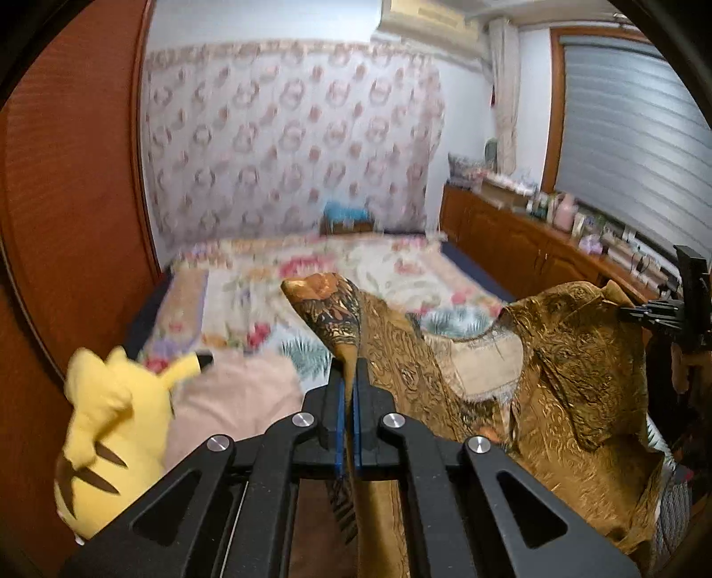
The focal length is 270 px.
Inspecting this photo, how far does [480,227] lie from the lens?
172.2cm

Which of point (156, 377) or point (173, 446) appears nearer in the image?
point (173, 446)

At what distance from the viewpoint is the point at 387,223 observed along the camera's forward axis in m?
2.04

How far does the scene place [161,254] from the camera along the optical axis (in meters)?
1.70

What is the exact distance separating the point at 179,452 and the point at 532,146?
7.563 ft

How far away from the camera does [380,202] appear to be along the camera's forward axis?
76.43 inches

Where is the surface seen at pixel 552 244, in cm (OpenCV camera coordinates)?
(111.8, -30.2, 119.4)

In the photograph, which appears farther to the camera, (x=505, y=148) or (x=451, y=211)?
(x=451, y=211)

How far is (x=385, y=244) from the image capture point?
1.36 metres

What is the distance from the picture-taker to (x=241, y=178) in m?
1.61

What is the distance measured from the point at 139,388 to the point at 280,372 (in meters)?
0.31

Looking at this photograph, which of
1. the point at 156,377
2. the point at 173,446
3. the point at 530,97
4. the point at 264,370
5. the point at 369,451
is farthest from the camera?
the point at 530,97

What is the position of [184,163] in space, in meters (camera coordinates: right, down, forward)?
(-1.090, -0.903, 1.435)

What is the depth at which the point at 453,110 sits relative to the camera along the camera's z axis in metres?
1.65

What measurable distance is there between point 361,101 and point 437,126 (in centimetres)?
60.6

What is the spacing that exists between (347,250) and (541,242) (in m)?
1.10

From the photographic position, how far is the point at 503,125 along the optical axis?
152.3 cm
